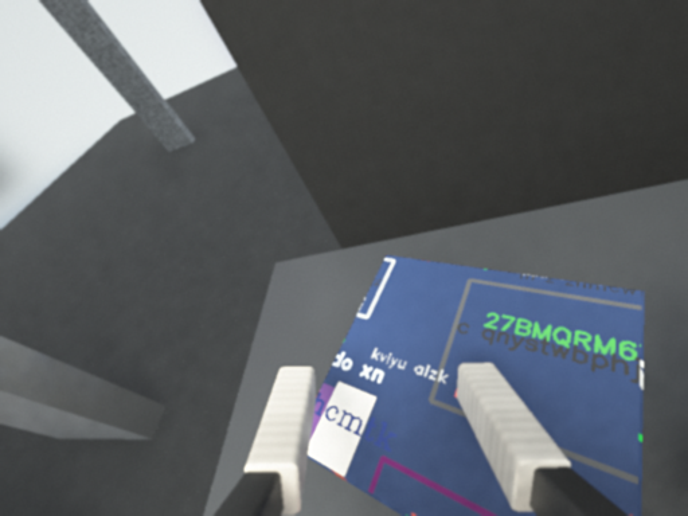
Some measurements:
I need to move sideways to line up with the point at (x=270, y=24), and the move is 7.7 centimetres to the left.
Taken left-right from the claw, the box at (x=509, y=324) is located 4.4 centimetres to the right.
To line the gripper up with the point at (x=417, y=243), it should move 3.9 centimetres to the right and 1.3 centimetres up.
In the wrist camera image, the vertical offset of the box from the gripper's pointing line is 1.1 centimetres up.
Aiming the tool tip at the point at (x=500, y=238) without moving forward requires 8.9 centimetres to the right and 2.1 centimetres up.
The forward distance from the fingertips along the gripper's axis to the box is 1.8 centimetres.
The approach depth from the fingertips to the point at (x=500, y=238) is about 12.6 centimetres.
